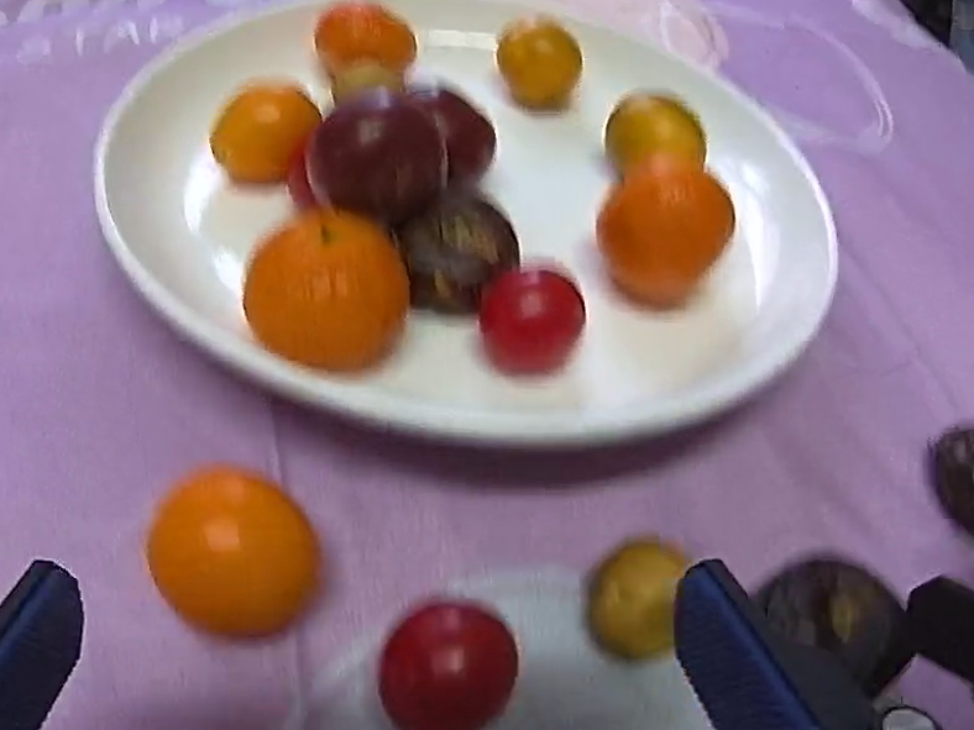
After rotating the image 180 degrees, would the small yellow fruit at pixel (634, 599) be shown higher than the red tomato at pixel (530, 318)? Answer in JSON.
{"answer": "yes"}
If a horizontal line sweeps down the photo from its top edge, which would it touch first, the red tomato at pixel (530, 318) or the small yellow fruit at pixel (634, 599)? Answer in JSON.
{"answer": "the red tomato"}
